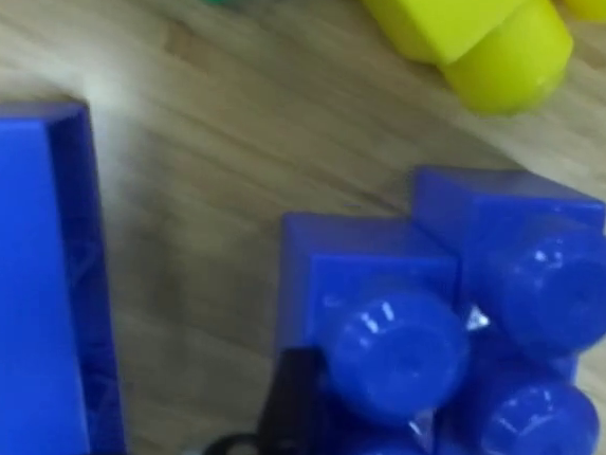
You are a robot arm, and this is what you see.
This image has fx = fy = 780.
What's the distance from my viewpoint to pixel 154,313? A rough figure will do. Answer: The depth is 0.19 meters.
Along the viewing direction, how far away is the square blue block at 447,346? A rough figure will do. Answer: Approximately 0.14 meters.
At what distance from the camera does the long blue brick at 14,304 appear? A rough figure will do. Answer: Depth: 0.15 meters.
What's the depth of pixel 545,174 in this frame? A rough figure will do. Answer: Somewhere near 0.19 meters.
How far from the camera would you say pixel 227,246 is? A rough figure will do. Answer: It's roughly 0.19 meters from the lens.
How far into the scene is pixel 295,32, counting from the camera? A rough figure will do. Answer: Around 0.18 meters.
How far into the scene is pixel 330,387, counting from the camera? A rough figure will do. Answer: It's 0.15 meters away.
